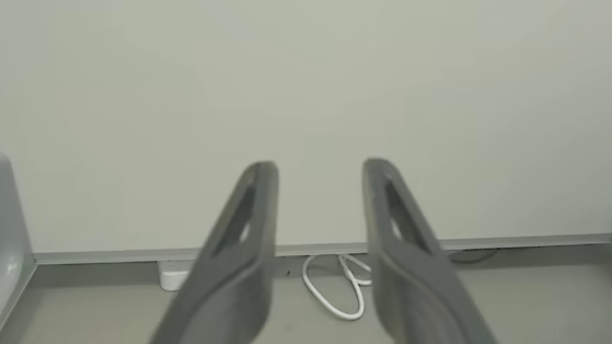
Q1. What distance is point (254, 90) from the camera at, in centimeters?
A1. 69.8

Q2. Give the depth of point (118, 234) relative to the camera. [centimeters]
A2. 79.6

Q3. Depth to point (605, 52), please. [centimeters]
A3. 70.5

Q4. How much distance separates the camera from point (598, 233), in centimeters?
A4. 86.7

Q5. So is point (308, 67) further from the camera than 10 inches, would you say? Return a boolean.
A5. True

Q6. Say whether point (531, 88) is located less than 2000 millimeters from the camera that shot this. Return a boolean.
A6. True

